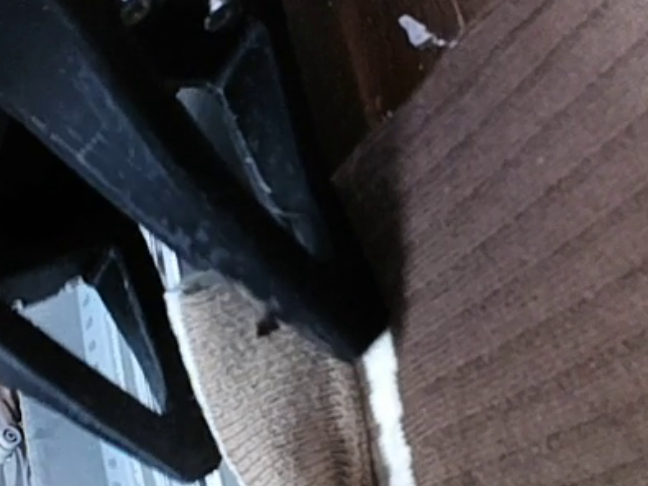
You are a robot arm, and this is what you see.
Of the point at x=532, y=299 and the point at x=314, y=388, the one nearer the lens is the point at x=532, y=299.
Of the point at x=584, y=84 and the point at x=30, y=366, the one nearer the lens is the point at x=584, y=84.
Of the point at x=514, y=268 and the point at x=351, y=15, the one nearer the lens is the point at x=514, y=268.
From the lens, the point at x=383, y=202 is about 9.4 cm away.
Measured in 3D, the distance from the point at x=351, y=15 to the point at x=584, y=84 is 5.2 cm.
